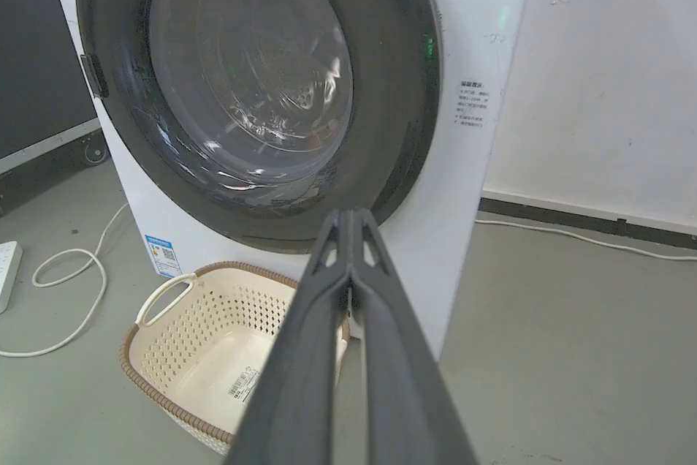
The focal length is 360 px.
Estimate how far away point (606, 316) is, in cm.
70.8
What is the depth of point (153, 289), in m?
0.784
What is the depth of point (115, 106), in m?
0.517
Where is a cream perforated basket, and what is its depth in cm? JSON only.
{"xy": [195, 350], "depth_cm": 63.2}
